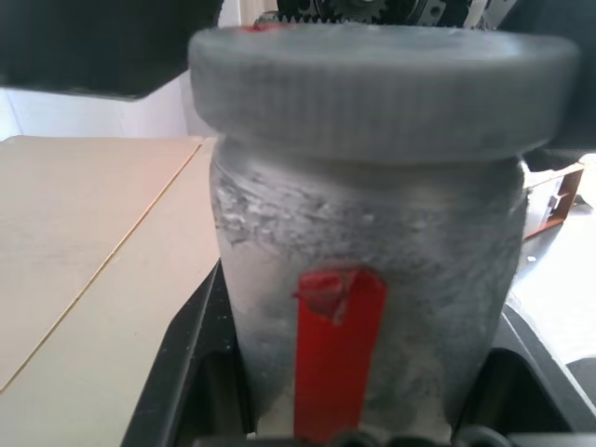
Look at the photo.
Is the distance from the camera to the surface at (x=146, y=244) greater than the distance to the jar seen at (x=362, y=271)? yes
If I'm looking through this camera, how far away is the surface at (x=198, y=305) in inches? Round it. Answer in a sentence. Measured from the camera, the surface at (x=198, y=305) is 3 in away.
Tell me the distance from the camera to the surface at (x=60, y=30). I need it in inches. Round it. Answer in a sentence. Seen from the camera, the surface at (x=60, y=30) lies at a depth of 2 in.
Looking at this photo, what's the depth of the surface at (x=324, y=119) in inches? Round it. Answer in a sentence. The depth of the surface at (x=324, y=119) is 2 in.
How far off is the surface at (x=111, y=74) from whoever took this picture in inches? Round it. Answer in a sentence. Seen from the camera, the surface at (x=111, y=74) lies at a depth of 3 in.
Give an estimate of the distance between the surface at (x=60, y=30) and the surface at (x=198, y=305). I need it in inches. Round it. Answer in a sentence. Taking depth into account, the surface at (x=60, y=30) and the surface at (x=198, y=305) are 2 in apart.
